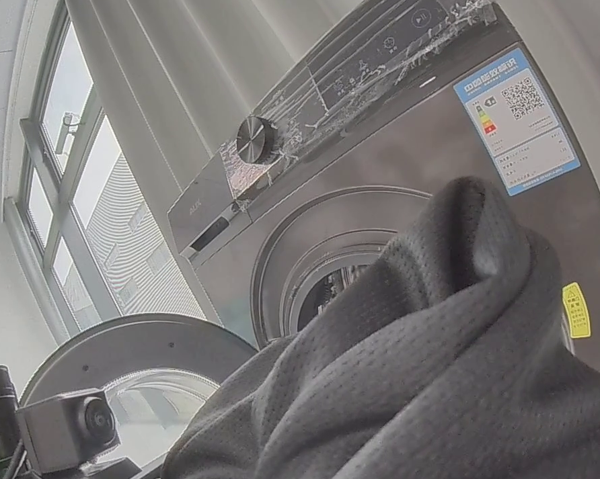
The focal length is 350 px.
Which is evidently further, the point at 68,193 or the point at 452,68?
the point at 68,193

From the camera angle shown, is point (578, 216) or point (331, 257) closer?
point (578, 216)

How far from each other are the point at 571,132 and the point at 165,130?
118.0 cm

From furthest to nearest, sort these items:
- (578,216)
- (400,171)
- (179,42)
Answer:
(179,42)
(400,171)
(578,216)

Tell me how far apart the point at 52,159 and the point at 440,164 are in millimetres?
3191

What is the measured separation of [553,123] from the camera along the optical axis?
24.6 cm

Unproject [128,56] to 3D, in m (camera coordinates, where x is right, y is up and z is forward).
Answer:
(-0.637, 0.711, 1.192)

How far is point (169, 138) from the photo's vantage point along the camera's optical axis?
1.161 m

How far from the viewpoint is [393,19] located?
0.301 metres

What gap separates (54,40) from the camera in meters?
2.033

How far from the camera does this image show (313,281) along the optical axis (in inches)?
18.08

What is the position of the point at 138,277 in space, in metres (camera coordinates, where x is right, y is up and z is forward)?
(-1.101, -0.232, 2.242)

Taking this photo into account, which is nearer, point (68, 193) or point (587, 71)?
point (587, 71)

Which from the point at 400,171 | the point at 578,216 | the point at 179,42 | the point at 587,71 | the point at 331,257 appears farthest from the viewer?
the point at 179,42

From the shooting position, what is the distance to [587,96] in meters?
0.531

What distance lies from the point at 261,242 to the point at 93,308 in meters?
2.985

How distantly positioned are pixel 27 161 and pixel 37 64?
1139 millimetres

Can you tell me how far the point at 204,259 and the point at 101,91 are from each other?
1198mm

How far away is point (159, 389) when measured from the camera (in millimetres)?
449

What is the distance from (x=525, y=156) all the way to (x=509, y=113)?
3.9cm

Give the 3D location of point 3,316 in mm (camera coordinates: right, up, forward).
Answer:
(-3165, -693, 2951)

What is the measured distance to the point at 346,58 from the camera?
1.118 feet

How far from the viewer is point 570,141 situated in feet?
0.792
